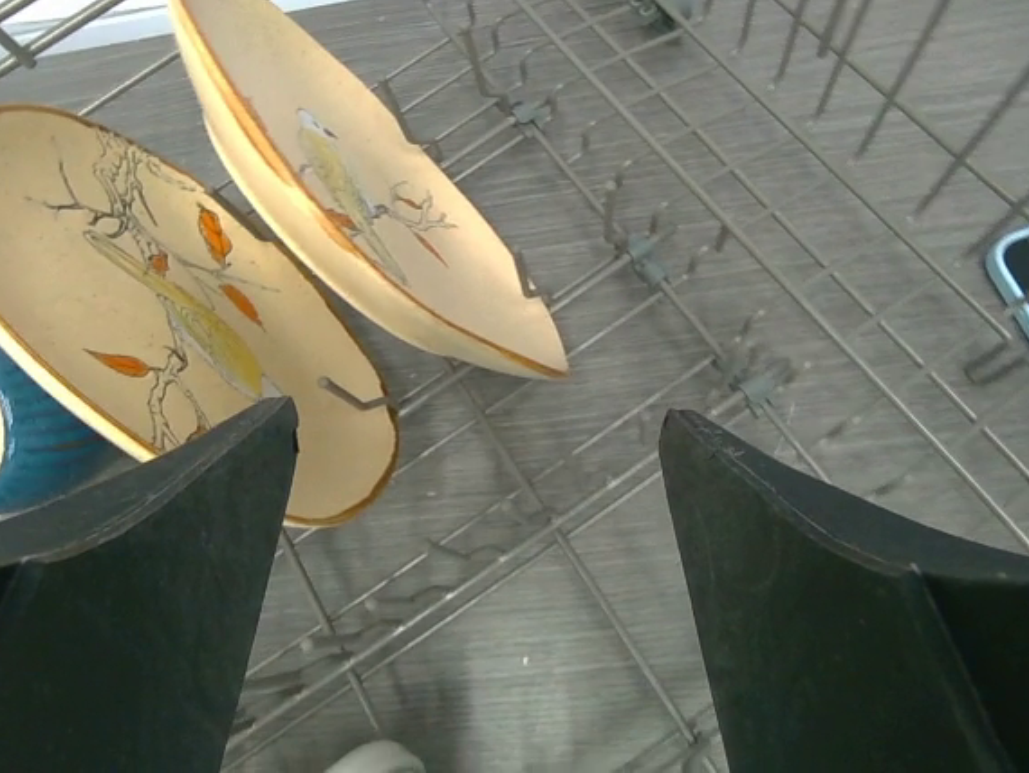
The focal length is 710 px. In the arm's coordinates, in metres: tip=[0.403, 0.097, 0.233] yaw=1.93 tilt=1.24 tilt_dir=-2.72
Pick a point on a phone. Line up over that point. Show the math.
Phone: at (1020, 262)
Going straight down, the gripper lands at: (555, 522)
Offset right in the image ~ 0.230 m
Offset up in the image ~ 0.123 m
Image right, in the arm's axes = (cos(yaw), sin(yaw)) = (cos(1.93), sin(1.93)) = (-0.352, 0.936)
Image up, in the arm's axes = (-sin(yaw), cos(yaw)) = (-0.936, -0.352)
Move = offset right * image right + offset up * image up = 0.230 * (-0.352, 0.936) + 0.123 * (-0.936, -0.352) = (-0.196, 0.172) m
Target = tip + move = (0.403, 0.097) + (-0.196, 0.172) = (0.207, 0.269) m
Distance to move = sqrt((-0.196)**2 + 0.172**2) = 0.261 m
Lined up to begin with (within 0.02 m)? 0.261 >= 0.02, so no
